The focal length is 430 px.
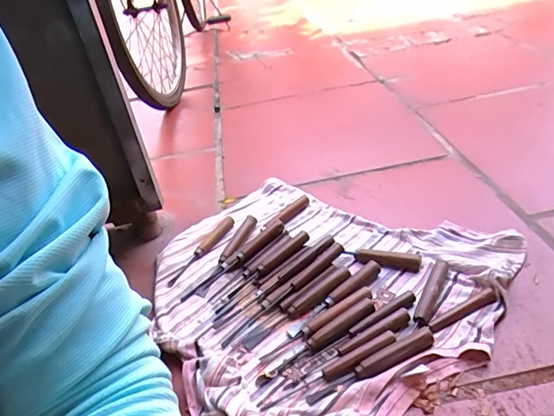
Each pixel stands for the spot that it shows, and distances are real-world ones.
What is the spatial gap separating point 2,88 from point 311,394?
1.538 feet

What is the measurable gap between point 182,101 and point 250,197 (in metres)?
0.881

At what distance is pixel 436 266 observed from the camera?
0.664 m

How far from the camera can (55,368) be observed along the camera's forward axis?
0.552ft

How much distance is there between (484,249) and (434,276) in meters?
0.121

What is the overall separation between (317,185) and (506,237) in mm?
394

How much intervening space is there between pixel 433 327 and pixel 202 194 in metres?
0.622

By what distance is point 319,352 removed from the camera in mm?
569

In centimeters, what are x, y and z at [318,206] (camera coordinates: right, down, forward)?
(8.3, -0.3, 87.4)

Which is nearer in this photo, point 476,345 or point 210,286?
point 476,345

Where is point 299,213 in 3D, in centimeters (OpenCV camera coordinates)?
(4.5, 1.1, 86.2)

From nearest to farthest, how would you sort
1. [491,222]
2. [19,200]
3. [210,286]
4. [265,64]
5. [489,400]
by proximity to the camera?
1. [19,200]
2. [489,400]
3. [210,286]
4. [491,222]
5. [265,64]

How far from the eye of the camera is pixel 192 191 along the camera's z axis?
105.4cm

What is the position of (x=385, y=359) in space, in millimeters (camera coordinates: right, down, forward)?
(134, 187, 535)

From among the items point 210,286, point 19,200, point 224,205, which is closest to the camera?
point 19,200

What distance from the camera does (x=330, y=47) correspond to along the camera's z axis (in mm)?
2200

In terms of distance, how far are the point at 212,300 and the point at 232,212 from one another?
252 millimetres

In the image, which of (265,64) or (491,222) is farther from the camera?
(265,64)

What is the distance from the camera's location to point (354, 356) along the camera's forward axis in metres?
0.553

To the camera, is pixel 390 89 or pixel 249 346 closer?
pixel 249 346

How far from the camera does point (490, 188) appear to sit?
0.868 meters

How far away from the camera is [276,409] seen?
0.514m

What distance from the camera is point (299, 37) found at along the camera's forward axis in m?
2.732
